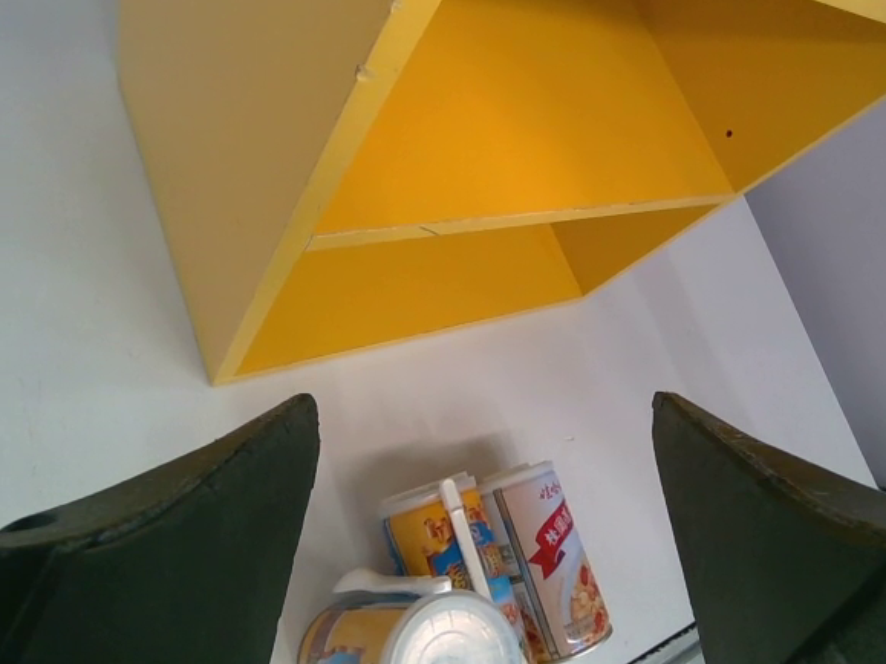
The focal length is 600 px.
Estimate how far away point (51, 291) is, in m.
0.350
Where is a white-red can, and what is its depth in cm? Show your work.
Pixel: (527, 510)
Edges: (514, 467), (577, 654)
Span in pixels = √((577 − 514)² + (654 − 467)²) = 197 px
True span ≈ 12.2 cm
Distance from the camera = focal length × true span ÷ span in pixels = 600 × 12.2 ÷ 197 = 37.2 cm
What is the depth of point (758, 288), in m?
0.759
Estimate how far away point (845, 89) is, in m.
0.362
